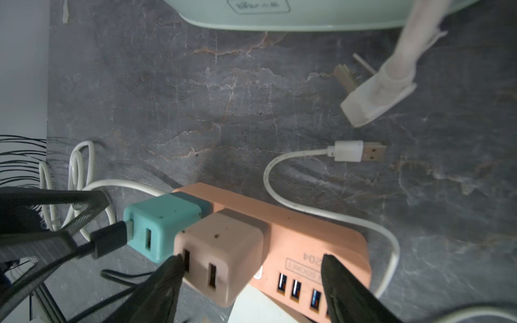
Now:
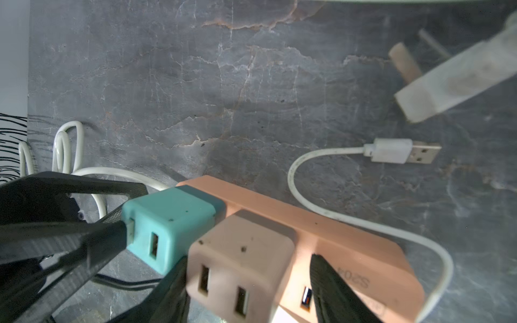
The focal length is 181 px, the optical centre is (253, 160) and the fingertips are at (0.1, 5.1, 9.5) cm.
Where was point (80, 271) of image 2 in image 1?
[92, 260]
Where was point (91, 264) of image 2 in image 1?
[98, 255]
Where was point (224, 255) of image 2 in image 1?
[200, 240]
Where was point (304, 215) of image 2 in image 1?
[279, 211]
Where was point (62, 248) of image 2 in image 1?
[75, 242]
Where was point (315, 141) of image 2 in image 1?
[289, 146]
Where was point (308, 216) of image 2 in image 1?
[283, 212]
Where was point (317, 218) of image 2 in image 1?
[291, 213]
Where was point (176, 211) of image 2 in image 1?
[166, 210]
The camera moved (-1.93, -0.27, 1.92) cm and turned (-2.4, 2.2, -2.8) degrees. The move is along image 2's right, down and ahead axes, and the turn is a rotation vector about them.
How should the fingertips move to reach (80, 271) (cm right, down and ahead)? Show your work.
Same point in image 1: (92, 260)
Lens distortion: small
Without the rotation = (92, 260) rotated by (2.4, -2.2, 2.8) degrees = (78, 246)
Shift in y = 246 - 271 = -25 px
Pixels from centre = 246 - 160 = 86 px
Depth = (focal length * move down - pixels from centre * move ahead) / shift = (181 * (-0.27) - 86 * 1.92) / (-25) = (-48.87 - 165.12) / (-25) = -213.99 / (-25) = 8.6 cm
Right of the camera ≈ -8.2 cm
Down from the camera ≈ 4.9 cm
Offset = (right, down, depth) - fingertips = (-8.2, 4.9, 8.6) - (0.1, 5.1, 9.5) = (-8.3, -0.2, -0.9) cm
Is that point where the fingertips would close? no
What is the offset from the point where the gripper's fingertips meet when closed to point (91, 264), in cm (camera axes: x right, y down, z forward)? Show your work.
Same point in image 1: (98, 255)
Lens distortion: small
Without the rotation = (98, 255) rotated by (2.4, -2.2, 2.8) degrees = (84, 241)
Shift in y = 241 - 264 = -23 px
Pixels from centre = 241 - 160 = 81 px
Depth = (focal length * move down - pixels from centre * move ahead) / shift = (181 * (-0.27) - 81 * 1.92) / (-23) = (-48.87 - 155.52) / (-23) = -204.39 / (-23) = 8.9 cm
Right of the camera ≈ -8.0 cm
Down from the camera ≈ 4.8 cm
Offset = (right, down, depth) - fingertips = (-8.0, 4.8, 8.9) - (0.1, 5.1, 9.5) = (-8.1, -0.3, -0.6) cm
Is that point where the fingertips would close? no
